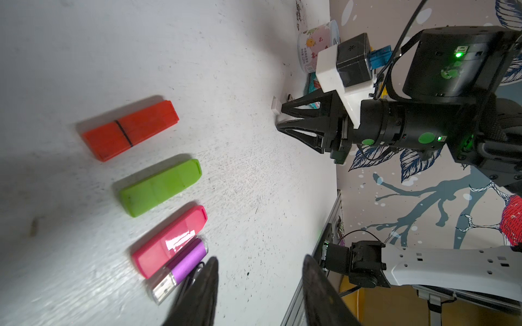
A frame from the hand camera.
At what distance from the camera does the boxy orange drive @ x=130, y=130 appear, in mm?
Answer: 111 millimetres
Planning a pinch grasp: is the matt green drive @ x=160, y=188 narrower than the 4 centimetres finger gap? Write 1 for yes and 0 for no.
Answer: 1
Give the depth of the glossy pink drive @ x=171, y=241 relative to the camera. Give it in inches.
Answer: 5.3 inches
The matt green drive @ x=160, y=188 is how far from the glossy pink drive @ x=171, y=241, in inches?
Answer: 1.5 inches
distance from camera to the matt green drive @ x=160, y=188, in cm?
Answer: 12.7 centimetres
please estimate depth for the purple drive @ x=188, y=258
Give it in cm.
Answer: 14.7 centimetres
